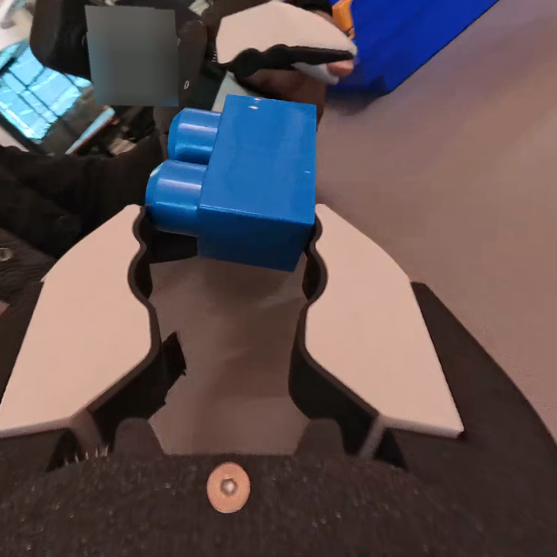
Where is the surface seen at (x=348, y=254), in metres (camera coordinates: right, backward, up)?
(0.018, -0.105, 0.008)

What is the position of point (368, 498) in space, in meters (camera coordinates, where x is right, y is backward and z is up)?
(0.011, -0.055, -0.028)

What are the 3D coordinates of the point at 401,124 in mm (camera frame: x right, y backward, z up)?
(108, -332, 143)

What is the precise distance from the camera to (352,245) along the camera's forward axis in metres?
0.108

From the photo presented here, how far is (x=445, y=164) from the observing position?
0.896ft

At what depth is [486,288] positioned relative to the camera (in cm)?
20.5

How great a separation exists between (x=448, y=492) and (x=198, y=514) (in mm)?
36

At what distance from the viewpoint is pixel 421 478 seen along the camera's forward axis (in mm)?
62

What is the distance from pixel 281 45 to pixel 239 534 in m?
0.169

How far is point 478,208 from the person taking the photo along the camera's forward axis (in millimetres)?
237

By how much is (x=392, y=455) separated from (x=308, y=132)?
0.108 metres

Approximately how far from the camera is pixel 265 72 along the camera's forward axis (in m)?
0.212

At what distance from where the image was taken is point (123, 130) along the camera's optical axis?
344.8cm

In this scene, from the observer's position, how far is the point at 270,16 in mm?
158

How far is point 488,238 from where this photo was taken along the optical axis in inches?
8.71
